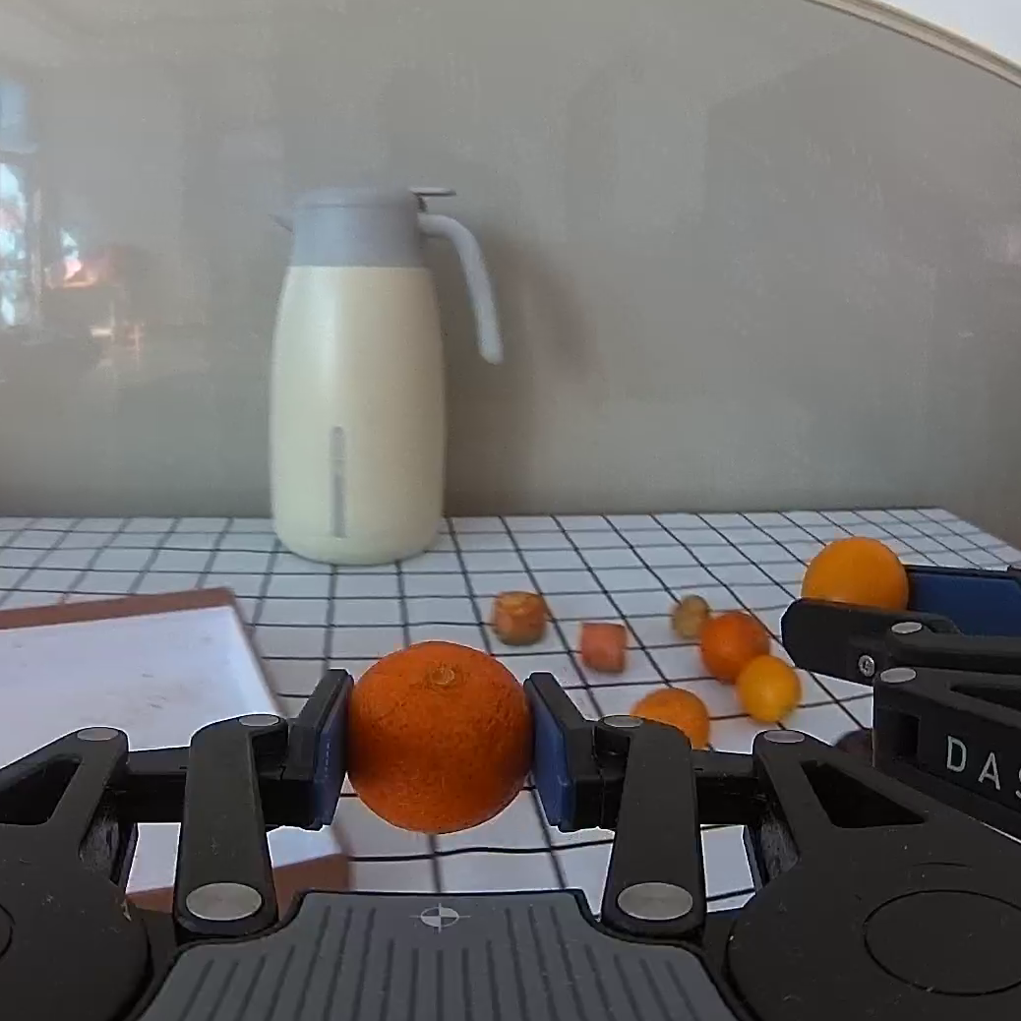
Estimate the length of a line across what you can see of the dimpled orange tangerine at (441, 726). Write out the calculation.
Actual span ≈ 3.5 cm
Edges: (441, 641), (441, 834)
Span in pixels = 834 - 641 = 193 px
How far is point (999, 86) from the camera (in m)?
0.602
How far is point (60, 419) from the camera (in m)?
0.641
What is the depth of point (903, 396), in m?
0.709
